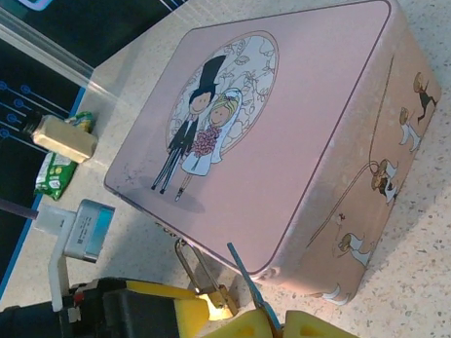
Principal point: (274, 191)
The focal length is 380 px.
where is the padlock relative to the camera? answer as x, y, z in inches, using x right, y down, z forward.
[-1.6, 3.5, 11.8]
